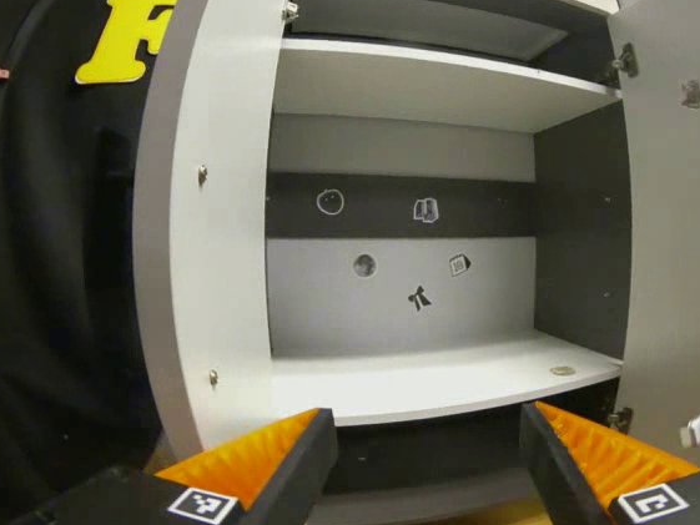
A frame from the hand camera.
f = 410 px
Question: Which is farther away in this picture, the spot at pixel <595, 14> or the spot at pixel <92, 311>?
Answer: spot at pixel <92, 311>

Question: Please report the distance between the lens and the spot at pixel <371, 171>. I need it in millimetres. Just the number.
Answer: 654

Question: Estimate depth: the spot at pixel <196, 186>. I need it in millimetres. Just the number.
Answer: 161

Question: Is the spot at pixel <438, 57> nearer to the camera than the spot at pixel <149, 140>, or the other way round?
Answer: spot at pixel <149, 140>

Question: Could you estimate how far the spot at pixel <553, 380> is from the camera? I need it in millimetres. Just the number.
Answer: 460

